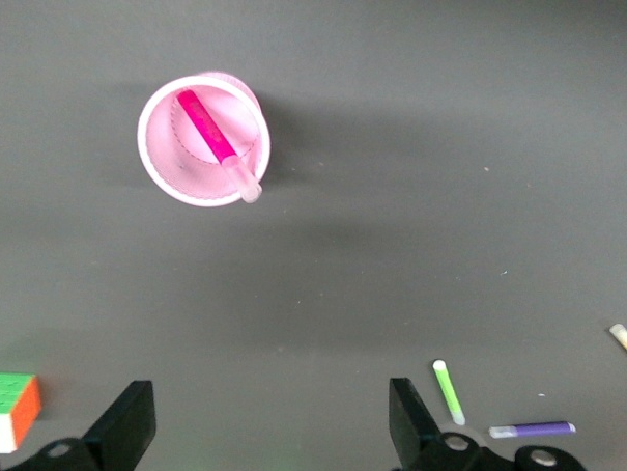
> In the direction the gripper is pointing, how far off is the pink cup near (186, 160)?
about 196 mm
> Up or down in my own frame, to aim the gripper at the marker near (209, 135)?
up
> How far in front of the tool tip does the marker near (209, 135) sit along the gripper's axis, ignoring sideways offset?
about 157 mm
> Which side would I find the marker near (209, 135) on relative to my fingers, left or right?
left
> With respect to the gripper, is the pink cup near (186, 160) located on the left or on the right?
left
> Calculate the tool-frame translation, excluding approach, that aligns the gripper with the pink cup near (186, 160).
88 mm to the left / 126 mm up
